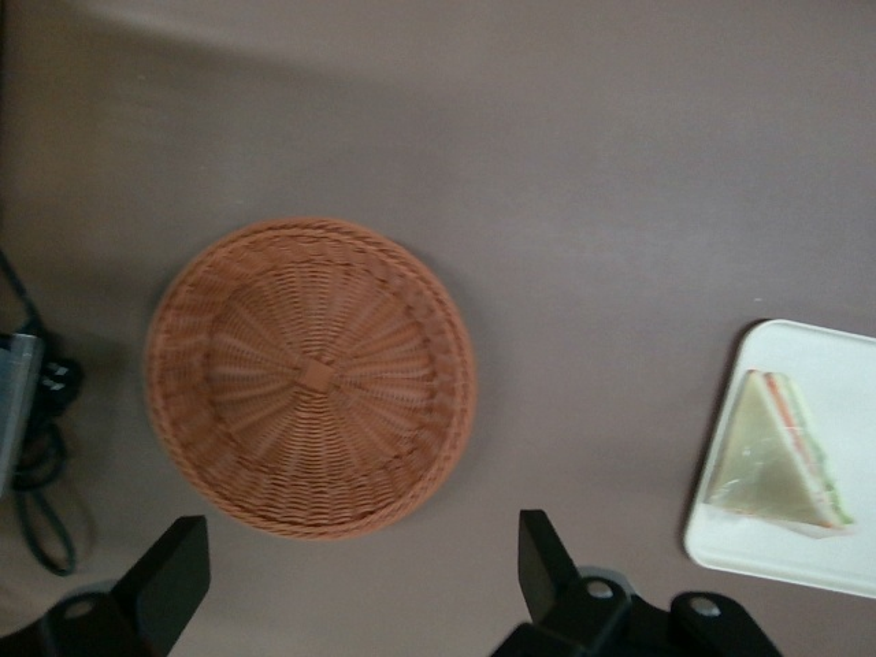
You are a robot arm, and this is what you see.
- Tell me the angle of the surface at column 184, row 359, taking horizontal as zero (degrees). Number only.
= 60
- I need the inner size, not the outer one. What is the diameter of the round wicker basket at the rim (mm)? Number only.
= 275
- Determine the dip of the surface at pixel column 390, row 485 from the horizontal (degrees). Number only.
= 51
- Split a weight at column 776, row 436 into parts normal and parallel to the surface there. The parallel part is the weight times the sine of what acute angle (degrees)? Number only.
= 1
